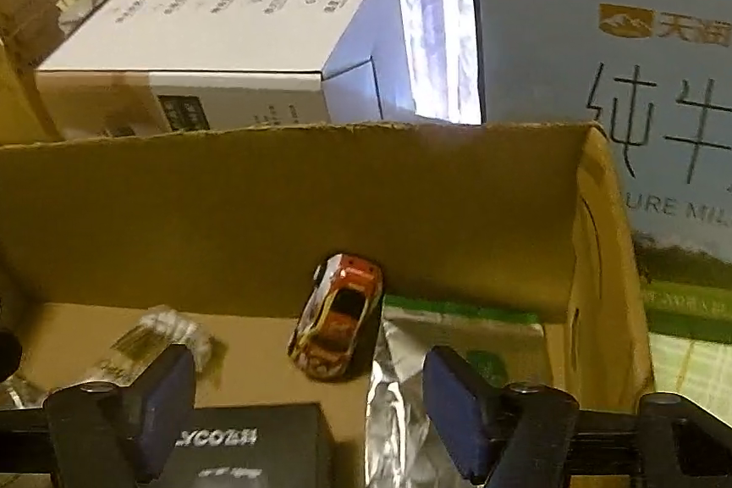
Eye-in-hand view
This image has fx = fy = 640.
How wide is the small toy car where the fingers would close on it?
a. 1 in b. 2 in
a
Between the cardboard box near <247, 40> and the small toy car near <345, 296>, what's the distance?
a. 3 in b. 5 in
b
Work out how far the cardboard box near <247, 40> is from the camera's viewpoint.
a. 24 in b. 12 in
b
